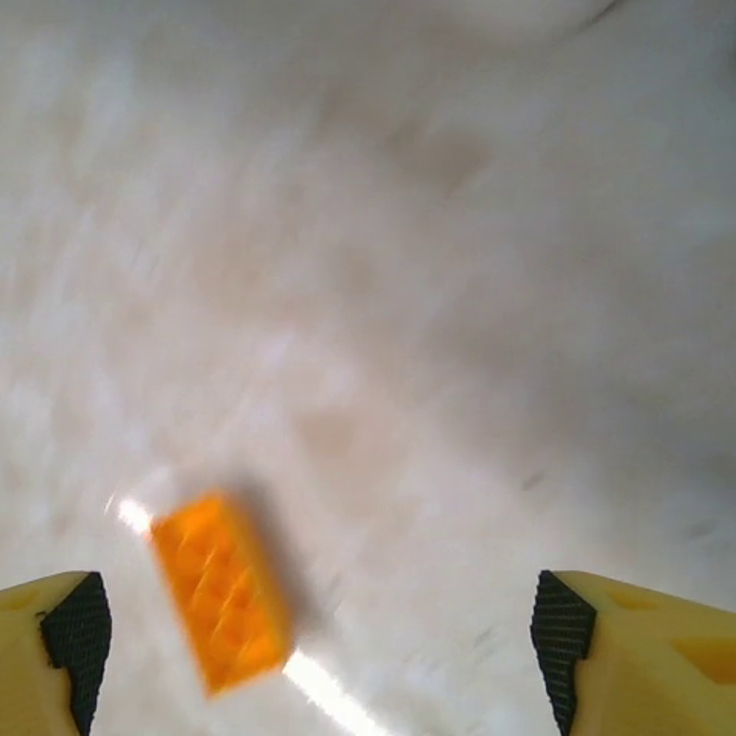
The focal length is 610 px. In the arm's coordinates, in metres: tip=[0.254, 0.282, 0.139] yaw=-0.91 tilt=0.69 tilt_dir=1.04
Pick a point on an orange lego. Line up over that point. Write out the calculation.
Orange lego: at (221, 581)
Spot straight below the gripper: (425, 536)
Gap right in the picture ~ -0.069 m
Gap up in the picture ~ -0.015 m
Picture right, in the arm's axes = (cos(yaw), sin(yaw)) = (cos(-0.91), sin(-0.91)) = (0.614, -0.790)
Picture up, in the arm's axes = (-sin(yaw), cos(yaw)) = (0.790, 0.614)
Move = gap right * picture right + gap up * picture up = -0.069 * (0.614, -0.790) + (-0.015) * (0.790, 0.614) = (-0.054, 0.045) m
Target = tip + move = (0.254, 0.282) + (-0.054, 0.045) = (0.200, 0.327) m
Distance to move = sqrt((-0.054)**2 + 0.045**2) = 0.070 m
Lined up before the move (within 0.02 m)? 0.070 >= 0.02, so no
